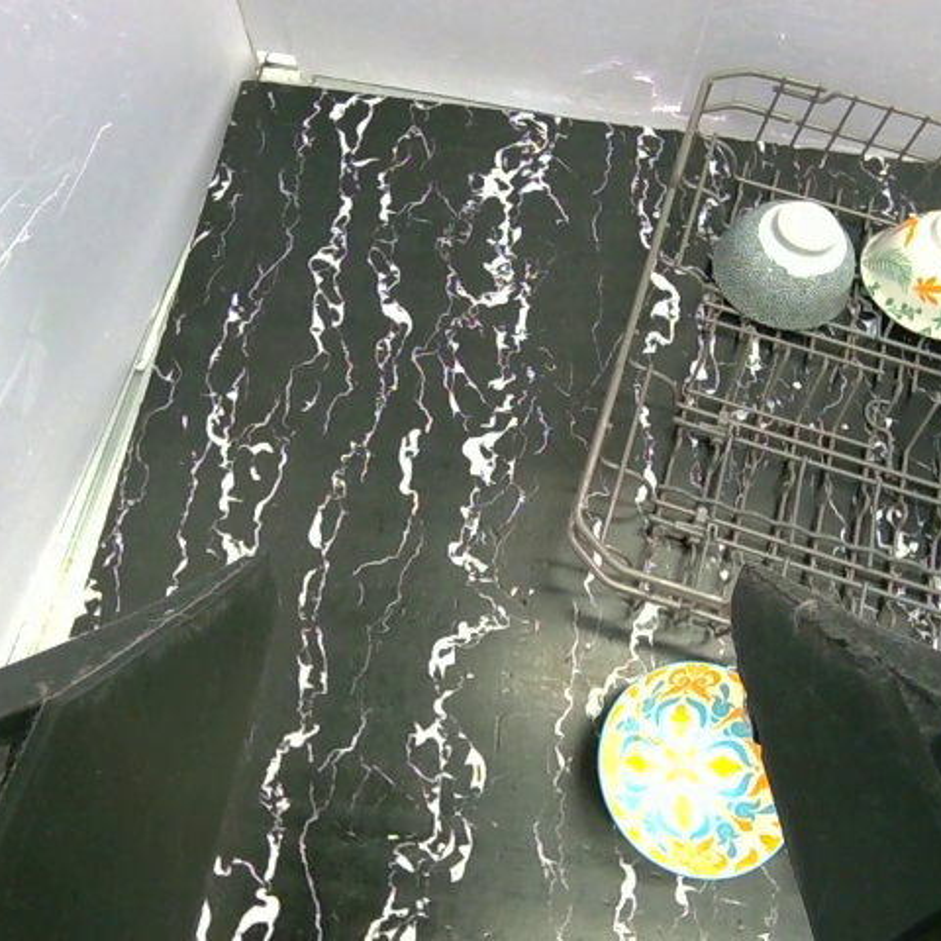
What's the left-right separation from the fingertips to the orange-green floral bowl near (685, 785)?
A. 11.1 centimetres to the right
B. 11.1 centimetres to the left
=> A
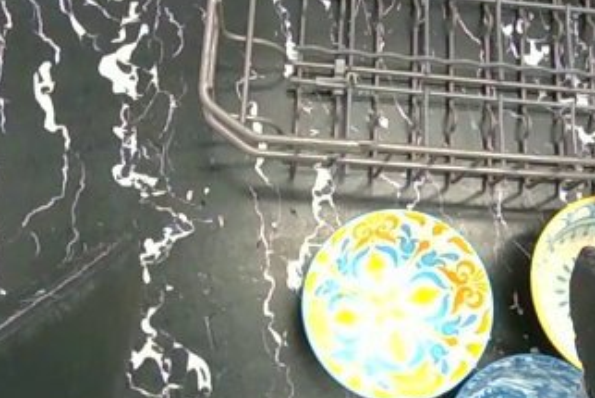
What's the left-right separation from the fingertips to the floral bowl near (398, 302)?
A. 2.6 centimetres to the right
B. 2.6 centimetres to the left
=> A
